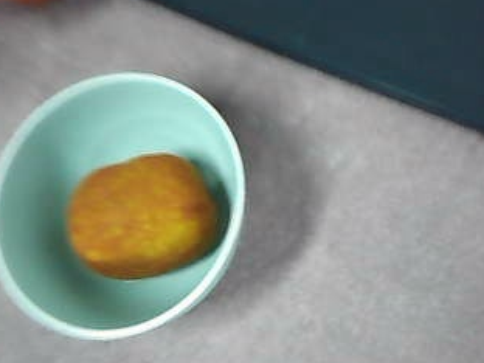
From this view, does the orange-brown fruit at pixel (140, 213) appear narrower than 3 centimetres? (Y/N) N.
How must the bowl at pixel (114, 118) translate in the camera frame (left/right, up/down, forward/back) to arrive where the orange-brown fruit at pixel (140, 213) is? Right: 1 centimetre, down: 5 centimetres, back: 3 centimetres.
